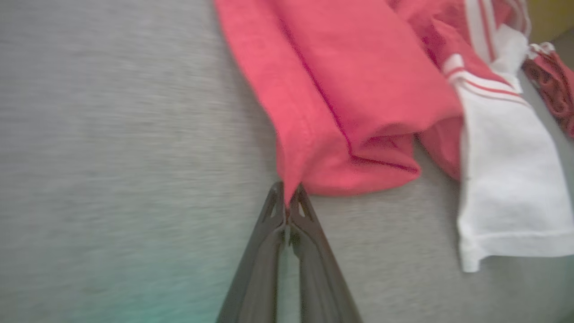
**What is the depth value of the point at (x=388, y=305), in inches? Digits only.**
4.6

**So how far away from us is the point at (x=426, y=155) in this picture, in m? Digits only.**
0.154

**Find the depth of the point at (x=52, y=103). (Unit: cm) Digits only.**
8.5

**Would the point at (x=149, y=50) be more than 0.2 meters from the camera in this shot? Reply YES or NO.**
NO

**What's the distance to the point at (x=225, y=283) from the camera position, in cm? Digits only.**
9.2

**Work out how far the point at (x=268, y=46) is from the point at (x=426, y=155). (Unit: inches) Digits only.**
5.0

